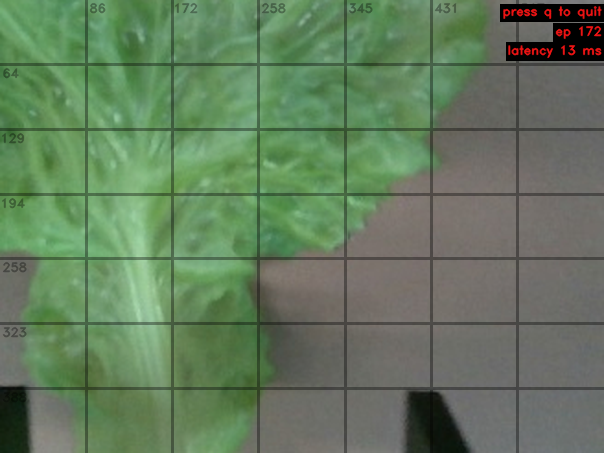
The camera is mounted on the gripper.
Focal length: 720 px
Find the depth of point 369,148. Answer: 5.6 inches
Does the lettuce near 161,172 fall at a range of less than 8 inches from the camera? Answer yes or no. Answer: yes
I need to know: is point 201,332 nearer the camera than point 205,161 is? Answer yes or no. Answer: no
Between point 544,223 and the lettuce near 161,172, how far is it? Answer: 3.7 inches
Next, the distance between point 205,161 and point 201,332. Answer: 1.8 inches
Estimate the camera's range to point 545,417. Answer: 8.0 inches
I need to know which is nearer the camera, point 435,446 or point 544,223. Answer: point 435,446
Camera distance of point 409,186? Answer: 6.7 inches
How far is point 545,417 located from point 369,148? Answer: 4.2 inches
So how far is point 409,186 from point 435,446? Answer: 2.4 inches
